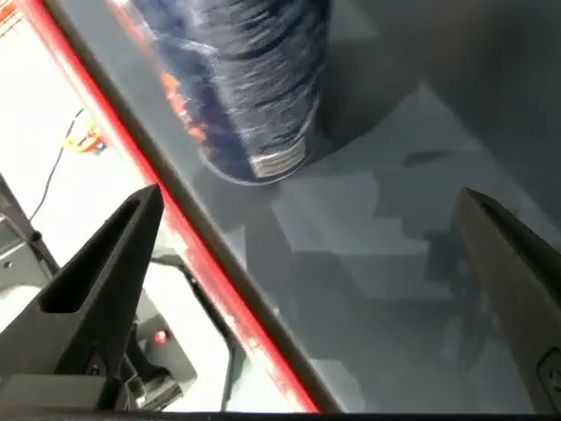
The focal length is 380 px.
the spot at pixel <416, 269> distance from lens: 8 inches
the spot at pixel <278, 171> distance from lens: 8 inches
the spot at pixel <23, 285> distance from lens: 15 inches
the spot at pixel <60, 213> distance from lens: 47 inches
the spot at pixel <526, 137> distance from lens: 9 inches
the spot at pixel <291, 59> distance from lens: 5 inches
